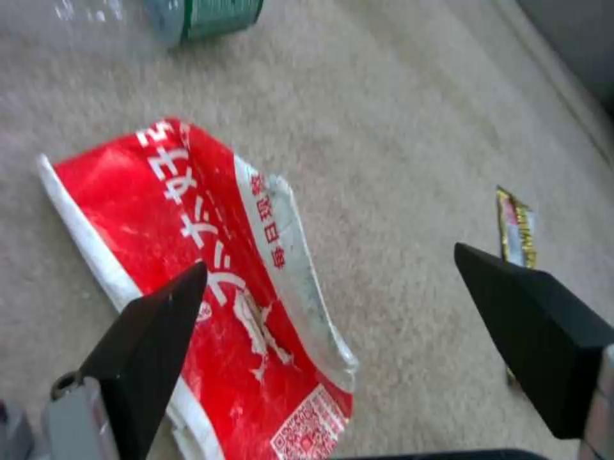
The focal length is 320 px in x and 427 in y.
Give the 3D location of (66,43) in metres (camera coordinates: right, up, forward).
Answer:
(-0.118, 0.067, 0.153)

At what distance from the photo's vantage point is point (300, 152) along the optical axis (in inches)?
8.84

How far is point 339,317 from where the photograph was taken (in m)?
0.21

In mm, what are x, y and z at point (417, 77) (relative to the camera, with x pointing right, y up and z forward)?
(127, 130, 363)

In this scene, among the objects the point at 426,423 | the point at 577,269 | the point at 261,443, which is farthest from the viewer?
the point at 577,269

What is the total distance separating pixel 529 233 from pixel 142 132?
1.560ft

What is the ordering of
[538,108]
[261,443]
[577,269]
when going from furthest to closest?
[538,108] > [577,269] > [261,443]

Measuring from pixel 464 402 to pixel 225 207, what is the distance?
0.23 meters

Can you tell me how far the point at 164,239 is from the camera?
6.00 inches

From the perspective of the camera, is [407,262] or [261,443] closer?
[261,443]

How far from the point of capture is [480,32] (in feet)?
1.81

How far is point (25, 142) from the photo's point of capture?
5.25 inches

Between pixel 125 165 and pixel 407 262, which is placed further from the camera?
pixel 407 262

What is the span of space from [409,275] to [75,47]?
246mm

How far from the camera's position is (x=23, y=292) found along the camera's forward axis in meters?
0.12

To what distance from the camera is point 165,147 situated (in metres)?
0.16

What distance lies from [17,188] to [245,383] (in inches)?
4.56

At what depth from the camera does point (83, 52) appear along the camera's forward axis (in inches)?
6.15

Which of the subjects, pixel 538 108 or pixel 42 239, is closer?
pixel 42 239

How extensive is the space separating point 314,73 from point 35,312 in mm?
213

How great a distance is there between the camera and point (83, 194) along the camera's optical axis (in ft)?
0.45

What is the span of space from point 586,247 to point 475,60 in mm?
347

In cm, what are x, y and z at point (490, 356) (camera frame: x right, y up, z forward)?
(17.4, -9.2, 29.8)
